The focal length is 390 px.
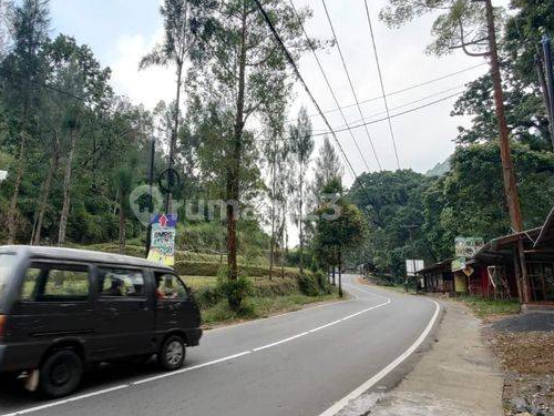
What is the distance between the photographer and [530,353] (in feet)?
32.7

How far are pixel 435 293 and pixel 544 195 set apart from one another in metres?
25.8

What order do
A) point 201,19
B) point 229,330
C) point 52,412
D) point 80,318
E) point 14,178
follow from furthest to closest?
1. point 14,178
2. point 201,19
3. point 229,330
4. point 80,318
5. point 52,412

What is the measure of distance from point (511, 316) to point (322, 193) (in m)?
21.5

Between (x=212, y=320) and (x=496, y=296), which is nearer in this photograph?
(x=212, y=320)

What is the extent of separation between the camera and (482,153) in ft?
92.6

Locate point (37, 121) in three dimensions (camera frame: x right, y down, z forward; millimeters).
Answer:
(-14137, -5096, 21341)

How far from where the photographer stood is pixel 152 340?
6595 millimetres

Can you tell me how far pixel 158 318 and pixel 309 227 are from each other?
31089mm

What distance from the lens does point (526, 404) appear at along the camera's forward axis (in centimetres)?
597

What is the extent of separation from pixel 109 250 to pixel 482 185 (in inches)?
1056

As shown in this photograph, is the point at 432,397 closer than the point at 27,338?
No

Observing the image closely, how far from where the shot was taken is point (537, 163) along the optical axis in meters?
27.2

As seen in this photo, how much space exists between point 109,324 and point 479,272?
39980mm

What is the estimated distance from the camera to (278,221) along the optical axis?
31.8 metres

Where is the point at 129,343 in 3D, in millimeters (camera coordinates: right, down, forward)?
(-2434, 2215, 6120)

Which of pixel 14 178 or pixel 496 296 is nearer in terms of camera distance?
pixel 14 178

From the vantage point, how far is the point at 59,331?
5080 mm

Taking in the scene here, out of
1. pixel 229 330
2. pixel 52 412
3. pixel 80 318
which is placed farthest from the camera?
pixel 229 330

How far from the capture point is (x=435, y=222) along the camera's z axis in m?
45.1

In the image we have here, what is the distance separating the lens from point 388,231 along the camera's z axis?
64.9 m

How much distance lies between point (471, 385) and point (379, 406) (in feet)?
8.18

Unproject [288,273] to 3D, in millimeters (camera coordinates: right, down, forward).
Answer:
(956, 6209, 37182)
